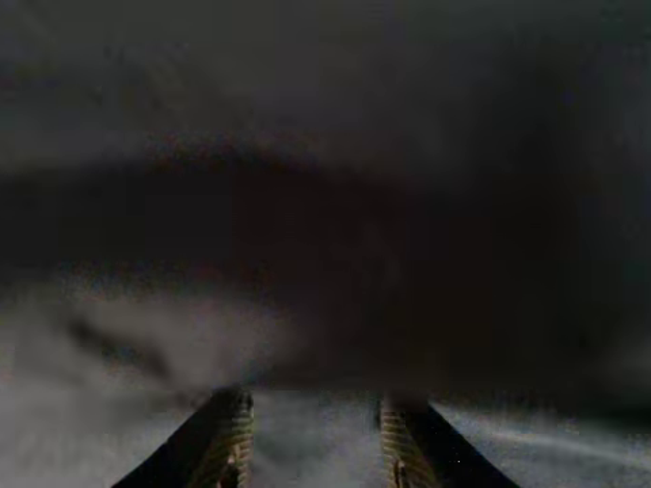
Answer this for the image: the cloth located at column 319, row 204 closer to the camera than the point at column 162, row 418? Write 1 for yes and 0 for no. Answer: 1
